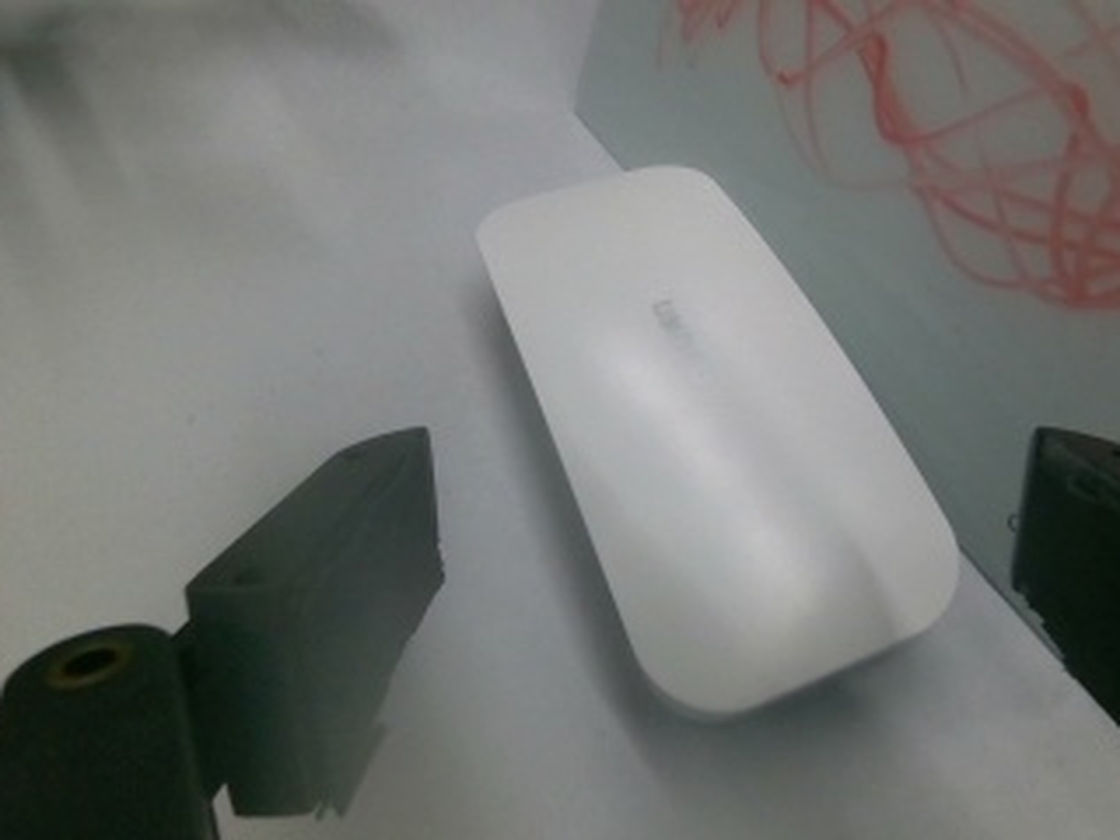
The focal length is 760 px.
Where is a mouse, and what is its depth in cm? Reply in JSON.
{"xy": [771, 537], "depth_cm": 13.1}
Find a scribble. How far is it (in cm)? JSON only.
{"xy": [1051, 155], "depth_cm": 12.8}
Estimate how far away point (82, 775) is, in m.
0.052
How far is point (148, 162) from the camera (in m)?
0.233
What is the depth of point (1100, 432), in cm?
13.0
